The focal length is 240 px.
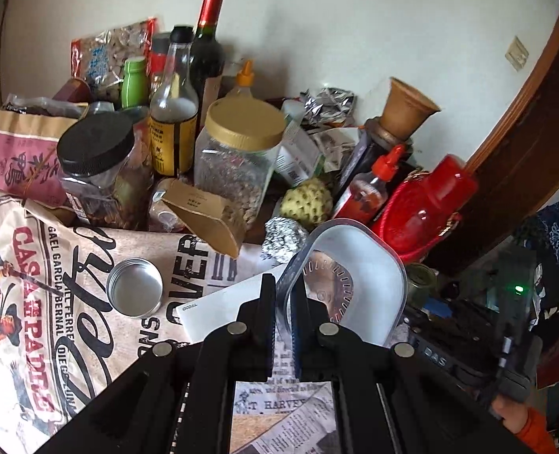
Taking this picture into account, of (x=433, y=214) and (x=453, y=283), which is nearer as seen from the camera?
(x=433, y=214)

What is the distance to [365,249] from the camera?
12.7 cm

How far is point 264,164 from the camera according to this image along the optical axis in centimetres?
25.6

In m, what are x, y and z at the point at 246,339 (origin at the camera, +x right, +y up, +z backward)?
(-0.011, -0.038, -0.074)

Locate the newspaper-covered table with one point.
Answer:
[47, 302]

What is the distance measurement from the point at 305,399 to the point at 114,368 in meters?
0.22

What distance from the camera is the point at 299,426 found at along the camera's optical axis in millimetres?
205

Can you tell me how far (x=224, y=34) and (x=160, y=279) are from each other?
44.7cm

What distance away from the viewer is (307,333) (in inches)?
3.03

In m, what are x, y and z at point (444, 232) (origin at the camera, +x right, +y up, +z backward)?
(0.212, -0.008, -0.261)

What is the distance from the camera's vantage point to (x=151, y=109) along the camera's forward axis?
255 mm

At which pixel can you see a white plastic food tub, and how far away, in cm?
(359, 278), 13.1 cm

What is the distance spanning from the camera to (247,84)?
0.34 metres

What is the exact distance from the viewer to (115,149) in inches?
7.10

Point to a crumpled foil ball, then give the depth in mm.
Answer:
[286,239], 289 mm

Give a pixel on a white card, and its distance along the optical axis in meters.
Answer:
(224,310), 0.256 meters

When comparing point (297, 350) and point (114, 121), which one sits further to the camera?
point (114, 121)

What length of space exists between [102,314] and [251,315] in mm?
244

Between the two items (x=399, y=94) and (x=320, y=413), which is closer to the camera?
(x=320, y=413)

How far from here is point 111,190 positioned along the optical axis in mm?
217

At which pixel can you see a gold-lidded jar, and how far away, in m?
(236,164), 0.244 m

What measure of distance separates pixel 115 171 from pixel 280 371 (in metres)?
0.28
